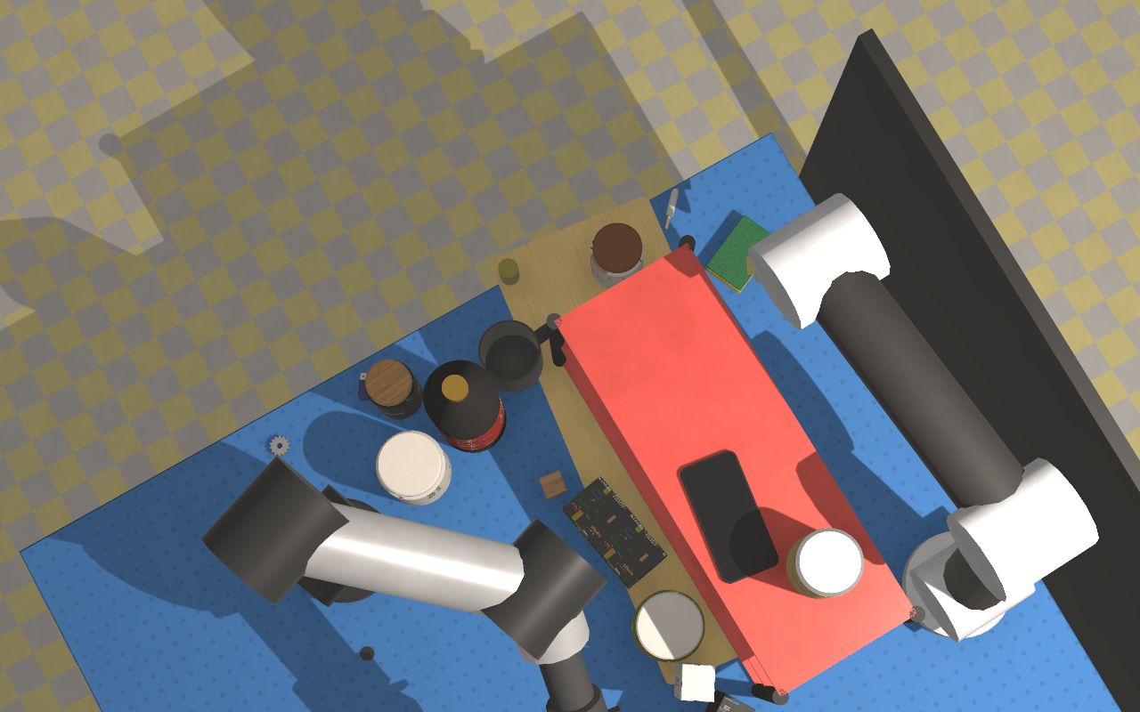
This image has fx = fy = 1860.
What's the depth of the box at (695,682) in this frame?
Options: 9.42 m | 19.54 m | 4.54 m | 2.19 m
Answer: 2.19 m
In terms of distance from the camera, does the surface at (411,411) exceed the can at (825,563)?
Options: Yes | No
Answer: Yes
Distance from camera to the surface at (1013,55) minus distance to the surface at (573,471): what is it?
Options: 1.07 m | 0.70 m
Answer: 0.70 m
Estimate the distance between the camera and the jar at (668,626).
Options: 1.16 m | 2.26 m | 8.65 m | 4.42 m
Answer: 2.26 m
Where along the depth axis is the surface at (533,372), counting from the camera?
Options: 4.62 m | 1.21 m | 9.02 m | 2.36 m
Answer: 2.36 m
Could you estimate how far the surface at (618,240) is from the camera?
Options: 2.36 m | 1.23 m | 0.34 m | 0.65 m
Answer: 2.36 m
